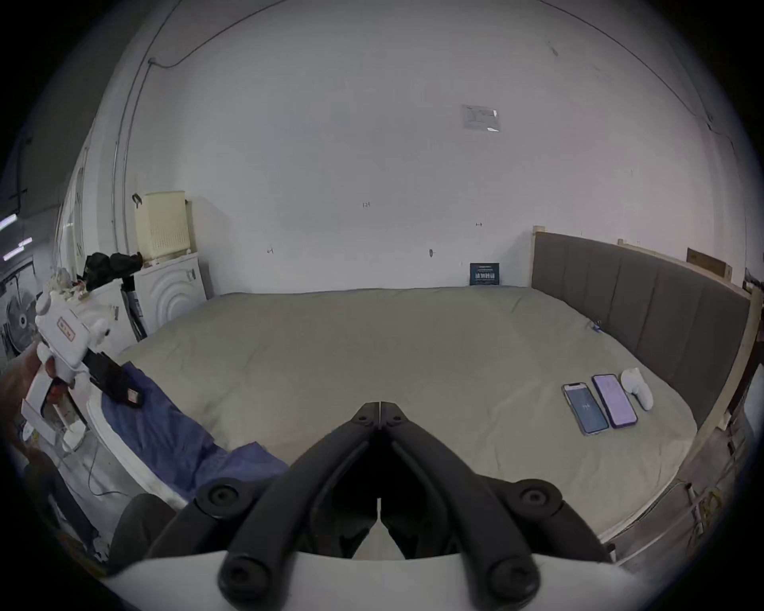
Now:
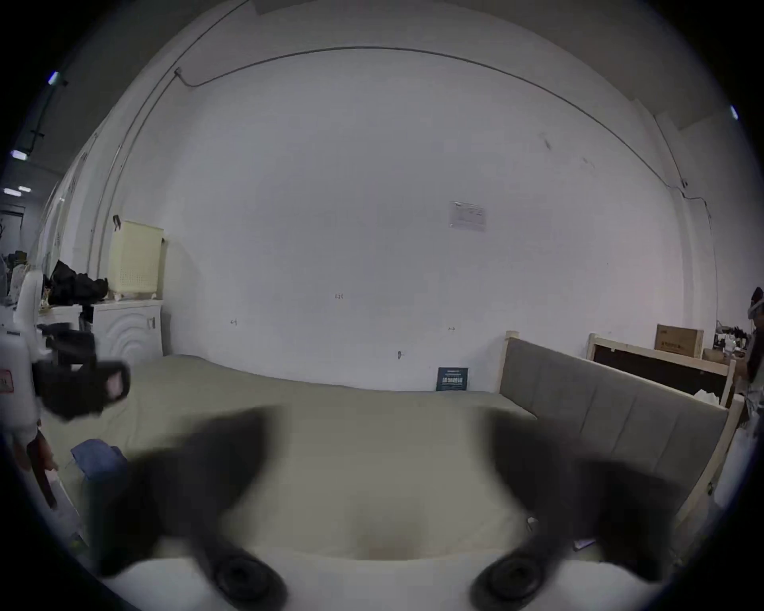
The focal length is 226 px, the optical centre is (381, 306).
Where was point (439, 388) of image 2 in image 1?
[473, 283]
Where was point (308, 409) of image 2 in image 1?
[350, 308]
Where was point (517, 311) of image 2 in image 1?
[541, 208]
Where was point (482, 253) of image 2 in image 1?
[500, 152]
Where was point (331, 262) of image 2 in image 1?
[354, 175]
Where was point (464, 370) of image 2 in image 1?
[496, 265]
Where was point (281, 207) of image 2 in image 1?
[296, 137]
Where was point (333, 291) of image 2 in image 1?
[360, 201]
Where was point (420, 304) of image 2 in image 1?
[445, 202]
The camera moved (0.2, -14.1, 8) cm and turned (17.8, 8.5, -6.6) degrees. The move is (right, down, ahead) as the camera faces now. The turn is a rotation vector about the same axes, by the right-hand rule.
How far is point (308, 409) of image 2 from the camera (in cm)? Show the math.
In image 1: (350, 308)
Lens distortion: too large to triangulate
Estimated depth ≈ 82.8 cm
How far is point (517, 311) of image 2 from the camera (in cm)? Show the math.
In image 1: (541, 208)
Lens distortion: too large to triangulate
Estimated depth ≈ 115.0 cm
